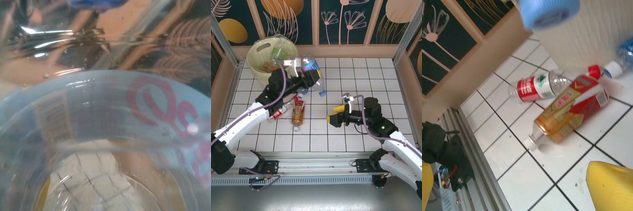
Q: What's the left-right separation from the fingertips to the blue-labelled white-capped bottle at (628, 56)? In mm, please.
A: right: 227
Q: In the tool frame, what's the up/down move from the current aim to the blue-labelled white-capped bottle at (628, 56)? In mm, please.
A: up: 14
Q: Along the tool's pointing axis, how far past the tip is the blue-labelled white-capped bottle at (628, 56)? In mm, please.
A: 262
